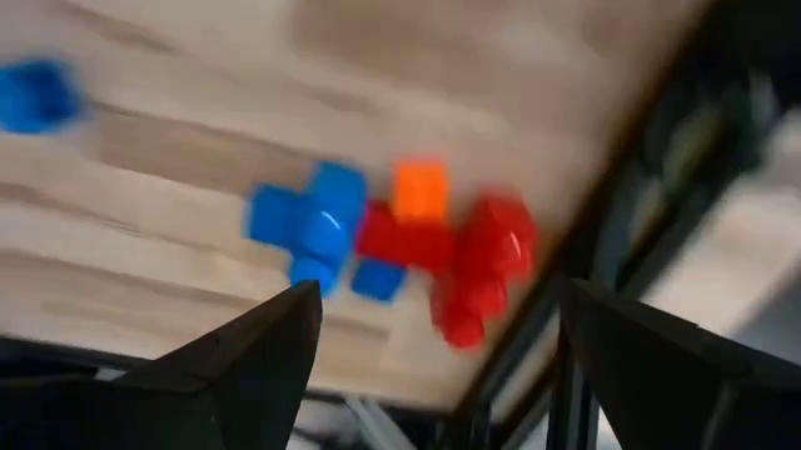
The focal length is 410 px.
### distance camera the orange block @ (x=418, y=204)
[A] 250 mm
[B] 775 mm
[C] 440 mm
A

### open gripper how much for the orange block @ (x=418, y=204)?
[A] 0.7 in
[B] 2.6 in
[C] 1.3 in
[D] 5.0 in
C

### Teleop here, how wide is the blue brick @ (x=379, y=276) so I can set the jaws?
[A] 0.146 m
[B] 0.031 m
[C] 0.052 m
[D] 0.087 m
B

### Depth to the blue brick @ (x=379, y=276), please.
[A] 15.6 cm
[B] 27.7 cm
B

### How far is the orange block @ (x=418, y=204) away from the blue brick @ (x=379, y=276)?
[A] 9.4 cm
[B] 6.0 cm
B

